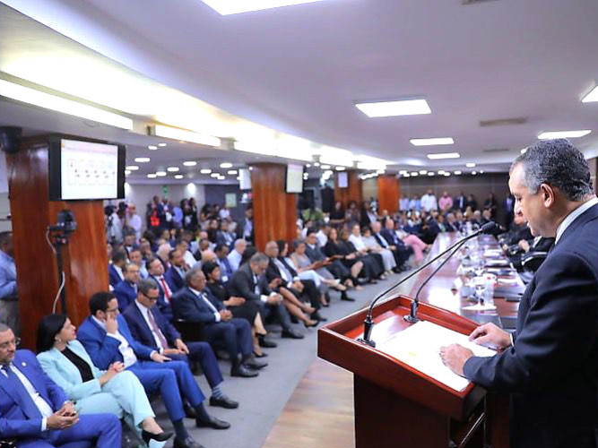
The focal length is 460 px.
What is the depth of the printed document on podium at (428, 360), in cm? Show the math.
Edge pixels: (378, 343), (465, 388)
True span ~ 29.6 cm
Span in pixels = sqrt((465 - 378)**2 + (388 - 343)**2) = 98 px
Depth = focal length * true span / span in pixels = 460 * 29.6 / 98 = 138.9 cm
